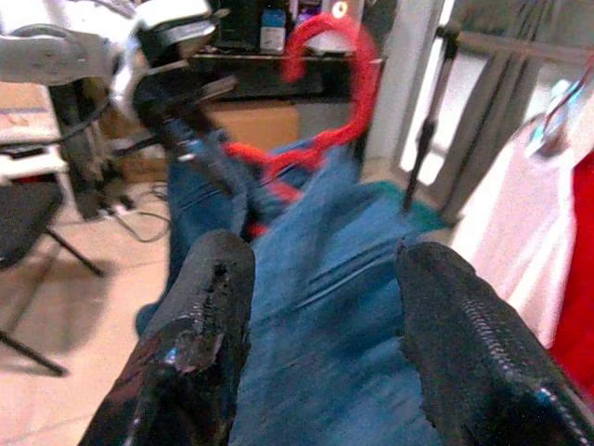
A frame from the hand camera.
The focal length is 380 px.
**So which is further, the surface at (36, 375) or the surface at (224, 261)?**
surface at (36, 375)

